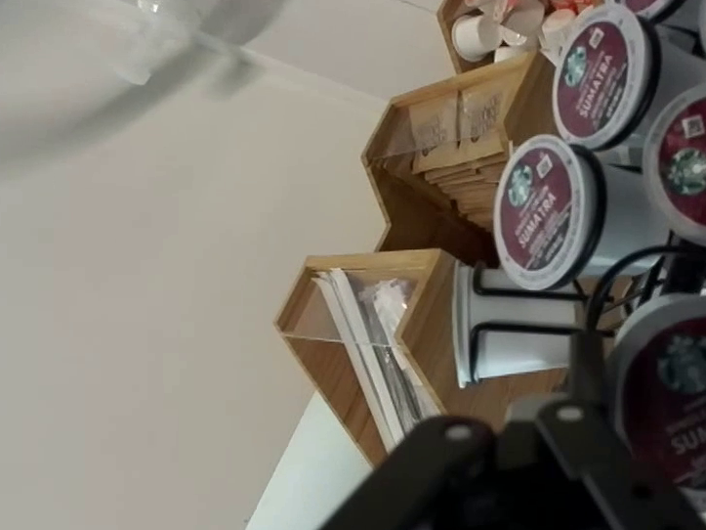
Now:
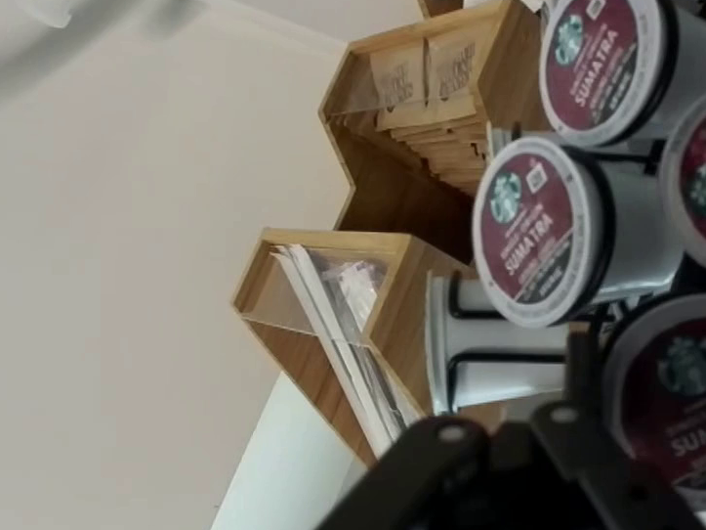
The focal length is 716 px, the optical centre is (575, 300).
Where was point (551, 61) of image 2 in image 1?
[561, 85]
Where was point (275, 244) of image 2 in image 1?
[317, 270]
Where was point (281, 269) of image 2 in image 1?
[321, 292]
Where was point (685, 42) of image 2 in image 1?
[667, 62]
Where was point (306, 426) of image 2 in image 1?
[334, 446]
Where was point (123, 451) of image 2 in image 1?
[165, 464]
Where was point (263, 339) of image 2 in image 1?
[300, 358]
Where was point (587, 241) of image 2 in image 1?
[582, 211]
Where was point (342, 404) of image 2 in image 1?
[368, 423]
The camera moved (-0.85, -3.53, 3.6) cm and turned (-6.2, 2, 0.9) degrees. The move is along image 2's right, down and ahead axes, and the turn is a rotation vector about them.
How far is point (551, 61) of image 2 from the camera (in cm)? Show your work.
Same point in image 1: (561, 85)
Lens distortion: small
With the camera's turn undone = (561, 85) rotated by (6.2, -2, -0.9) degrees = (531, -3)
Disparity in y = -3 − 61 = -64 px
Pixels from centre = -3 − 300 = -303 px
Depth = (focal length × move down − pixels from centre × move ahead) / disparity = (716 × (-3.53) − (-303) × 3.6) / (-64) = (-2527.48 − (-1090.8)) / (-64) = -1436.68 / (-64) = 22.4 cm
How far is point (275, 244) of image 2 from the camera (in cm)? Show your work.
Same point in image 1: (317, 270)
Lens distortion: small
With the camera's turn undone = (317, 270) rotated by (6.2, -2, -0.9) degrees = (284, 195)
Disparity in y = 195 − 244 = -49 px
Pixels from centre = 195 − 300 = -105 px
Depth = (focal length × move down − pixels from centre × move ahead) / disparity = (716 × (-3.53) − (-105) × 3.6) / (-49) = (-2527.48 − (-378)) / (-49) = -2149.48 / (-49) = 43.9 cm
